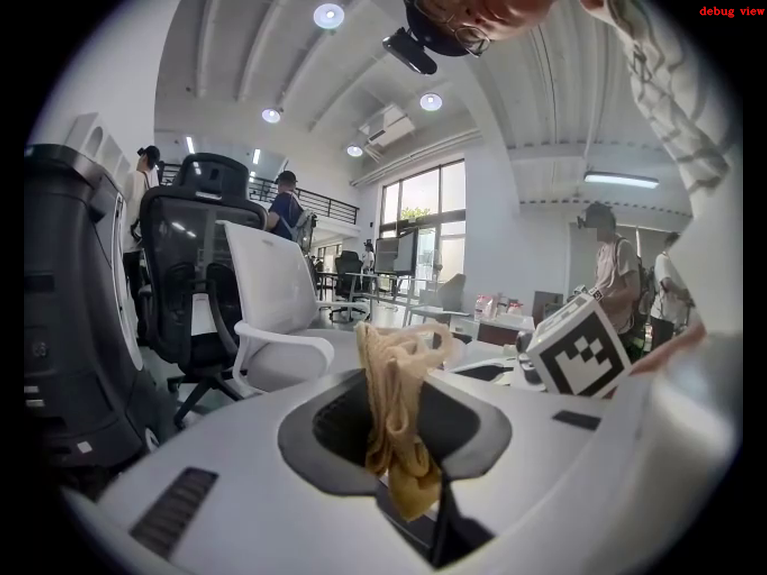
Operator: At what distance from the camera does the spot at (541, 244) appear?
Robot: About 2.79 metres
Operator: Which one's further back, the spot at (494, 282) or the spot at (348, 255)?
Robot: The spot at (494, 282)
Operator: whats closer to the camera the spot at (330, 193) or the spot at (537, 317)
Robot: The spot at (537, 317)
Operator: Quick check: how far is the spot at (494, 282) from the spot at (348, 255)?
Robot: About 3.22 metres
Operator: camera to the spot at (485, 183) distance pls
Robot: About 3.45 metres
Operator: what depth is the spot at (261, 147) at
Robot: About 3.66 metres
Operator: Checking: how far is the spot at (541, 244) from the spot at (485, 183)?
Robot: About 1.95 metres
